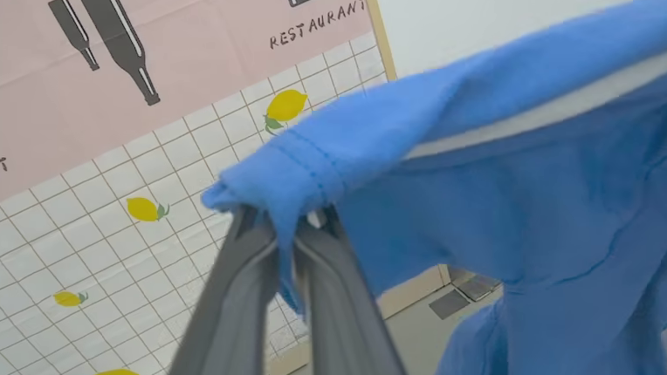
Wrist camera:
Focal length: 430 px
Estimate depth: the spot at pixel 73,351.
Approximately 70.2 cm.
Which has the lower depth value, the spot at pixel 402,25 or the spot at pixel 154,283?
The spot at pixel 154,283.
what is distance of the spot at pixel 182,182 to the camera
Approximately 66.4 cm.
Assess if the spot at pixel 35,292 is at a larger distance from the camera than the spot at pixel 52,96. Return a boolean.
True
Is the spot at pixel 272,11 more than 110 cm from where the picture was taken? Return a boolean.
False
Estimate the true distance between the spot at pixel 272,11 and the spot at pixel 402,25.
Approximately 37.7 cm.
